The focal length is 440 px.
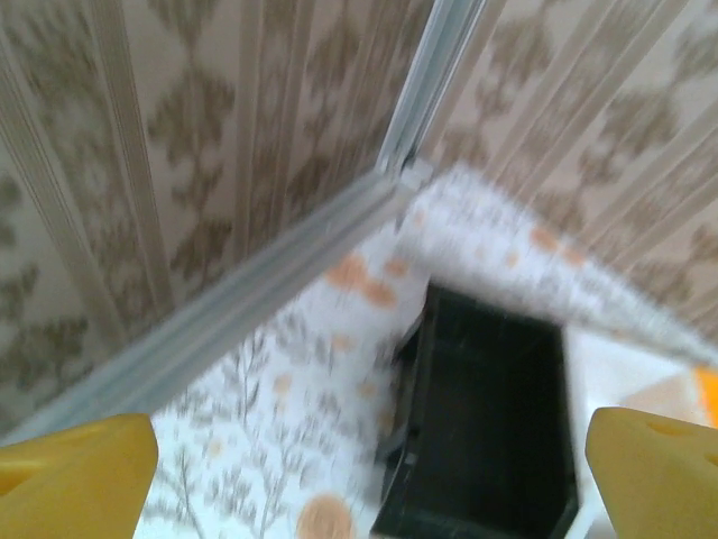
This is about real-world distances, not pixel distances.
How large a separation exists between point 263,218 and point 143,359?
0.172m

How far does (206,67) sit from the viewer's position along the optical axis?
260mm

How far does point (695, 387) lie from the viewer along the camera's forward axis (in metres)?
0.360

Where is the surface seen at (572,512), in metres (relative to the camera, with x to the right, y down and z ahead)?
(0.134, 0.155, 0.277)

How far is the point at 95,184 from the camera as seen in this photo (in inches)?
9.78

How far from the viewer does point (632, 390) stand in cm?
34.9

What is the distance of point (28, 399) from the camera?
12.47 inches

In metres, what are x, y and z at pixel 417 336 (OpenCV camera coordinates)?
(0.043, 0.051, 0.339)

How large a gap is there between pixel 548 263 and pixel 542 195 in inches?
3.41

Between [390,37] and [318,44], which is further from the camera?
[390,37]

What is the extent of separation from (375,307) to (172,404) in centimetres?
19.2

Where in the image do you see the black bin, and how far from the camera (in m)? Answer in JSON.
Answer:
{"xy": [482, 416], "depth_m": 0.381}

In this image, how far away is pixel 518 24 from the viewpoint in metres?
0.447

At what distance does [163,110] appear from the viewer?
0.834ft

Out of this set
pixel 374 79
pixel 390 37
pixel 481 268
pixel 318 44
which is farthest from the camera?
pixel 481 268

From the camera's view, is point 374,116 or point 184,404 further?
point 374,116

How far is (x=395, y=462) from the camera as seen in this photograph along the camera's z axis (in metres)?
0.300

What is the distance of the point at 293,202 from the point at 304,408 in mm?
225
